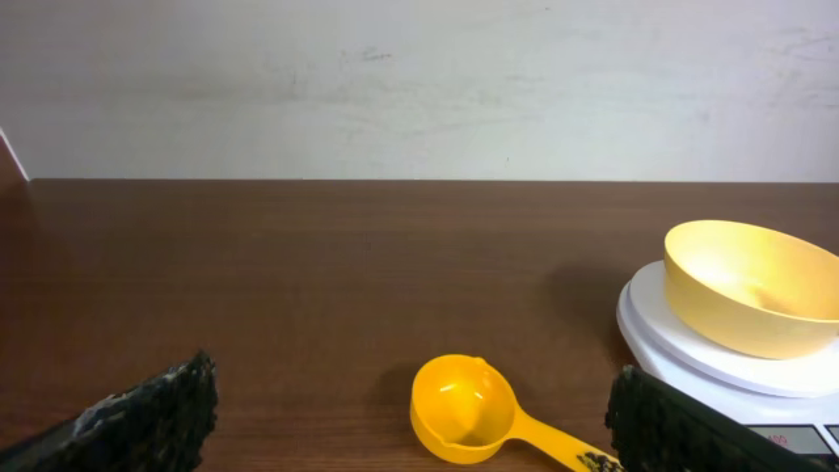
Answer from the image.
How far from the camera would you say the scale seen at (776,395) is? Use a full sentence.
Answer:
The distance between the lens and the scale seen at (776,395) is 266 mm.
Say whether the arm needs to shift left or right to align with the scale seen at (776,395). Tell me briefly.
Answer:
The scale seen at (776,395) lies to the gripper's right.
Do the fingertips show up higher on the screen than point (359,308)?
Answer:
No.
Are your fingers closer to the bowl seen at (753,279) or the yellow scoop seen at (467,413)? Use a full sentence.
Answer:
Of the bowl seen at (753,279) and the yellow scoop seen at (467,413), the one with less distance to the fingertips is the yellow scoop.
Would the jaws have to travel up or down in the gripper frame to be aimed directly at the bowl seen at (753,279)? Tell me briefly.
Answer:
The gripper should go down.
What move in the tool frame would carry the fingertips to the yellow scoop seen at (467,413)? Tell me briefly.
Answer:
It's 32 mm right, 156 mm down and 129 mm forward.
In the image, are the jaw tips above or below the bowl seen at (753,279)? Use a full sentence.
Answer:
The jaw tips appear below the bowl seen at (753,279) in the image.
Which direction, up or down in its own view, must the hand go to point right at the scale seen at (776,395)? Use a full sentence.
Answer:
As shown by the wrist cam, the gripper reaches the scale seen at (776,395) in aim by moving down.
